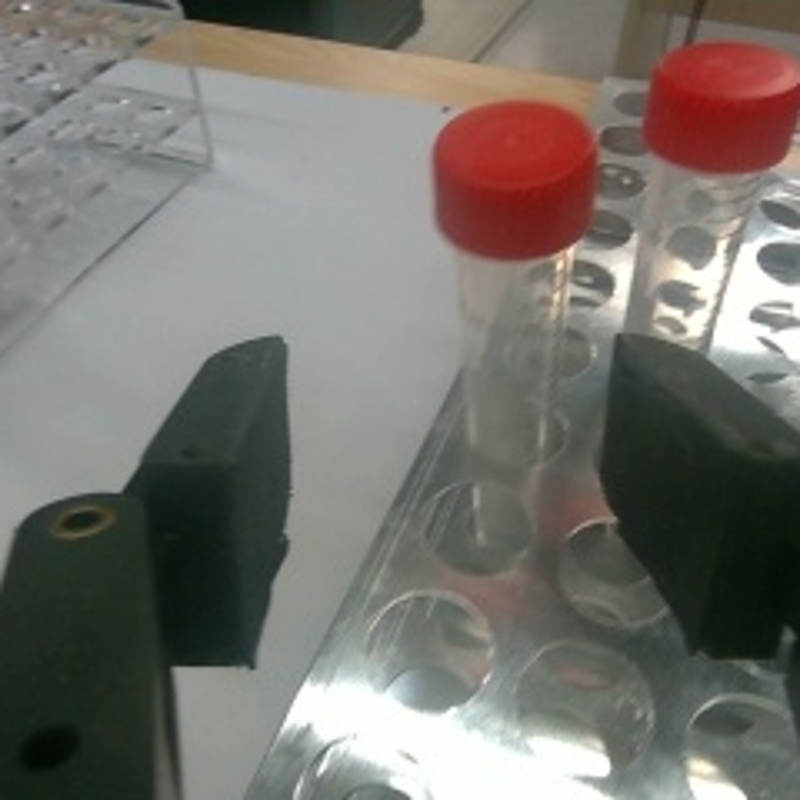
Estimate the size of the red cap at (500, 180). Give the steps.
True size ≈ 1.9 cm
Edge pixels: (438, 180), (595, 180)
Apparent size = 595 - 438 = 157 px
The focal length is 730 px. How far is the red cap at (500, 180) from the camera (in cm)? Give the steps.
Depth = focal length · true size / apparent size = 730 · 1.9 / 157 = 8.8 cm
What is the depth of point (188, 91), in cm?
40.0
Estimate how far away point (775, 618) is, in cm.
7.5
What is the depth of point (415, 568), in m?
0.120
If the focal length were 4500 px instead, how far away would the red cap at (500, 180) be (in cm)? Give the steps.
Depth = focal length · true size / apparent size = 4500 · 1.9 / 157 = 54.5 cm
